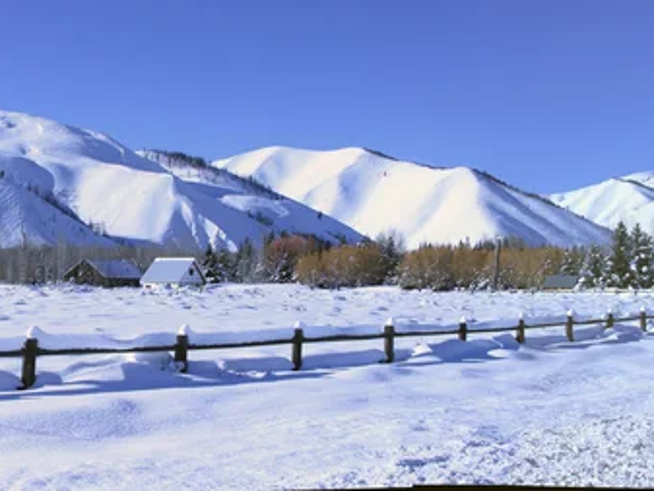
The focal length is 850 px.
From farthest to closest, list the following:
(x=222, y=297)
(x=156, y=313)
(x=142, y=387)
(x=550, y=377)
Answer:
(x=222, y=297) > (x=156, y=313) > (x=550, y=377) > (x=142, y=387)

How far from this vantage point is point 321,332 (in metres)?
17.1

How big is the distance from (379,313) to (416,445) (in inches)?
1147

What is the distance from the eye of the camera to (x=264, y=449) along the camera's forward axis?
913 cm

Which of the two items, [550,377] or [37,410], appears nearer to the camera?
[37,410]

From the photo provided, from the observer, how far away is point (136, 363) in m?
13.9

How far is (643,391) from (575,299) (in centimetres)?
4660

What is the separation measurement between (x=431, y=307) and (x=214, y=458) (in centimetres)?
3694

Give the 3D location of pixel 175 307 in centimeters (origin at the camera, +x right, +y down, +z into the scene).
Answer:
(-698, 286, 3875)

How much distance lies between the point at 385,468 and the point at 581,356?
13.1 m

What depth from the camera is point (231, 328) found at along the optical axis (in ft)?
81.1

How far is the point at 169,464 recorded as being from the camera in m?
8.26

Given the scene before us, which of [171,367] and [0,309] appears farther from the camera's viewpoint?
[0,309]

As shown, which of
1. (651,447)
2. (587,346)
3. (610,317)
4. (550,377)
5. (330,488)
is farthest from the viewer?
(610,317)

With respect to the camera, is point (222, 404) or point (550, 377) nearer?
point (222, 404)

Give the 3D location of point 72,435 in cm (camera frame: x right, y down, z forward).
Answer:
(-302, 226, 989)

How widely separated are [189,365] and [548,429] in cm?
661

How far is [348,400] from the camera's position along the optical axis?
12670 millimetres

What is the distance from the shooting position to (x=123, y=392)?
12.6 meters

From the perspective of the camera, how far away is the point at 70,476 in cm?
769

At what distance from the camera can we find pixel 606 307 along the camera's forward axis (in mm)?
47186

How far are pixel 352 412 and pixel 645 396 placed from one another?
15.9 feet

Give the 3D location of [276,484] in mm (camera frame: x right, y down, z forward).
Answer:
(-443, 2079, 7400)
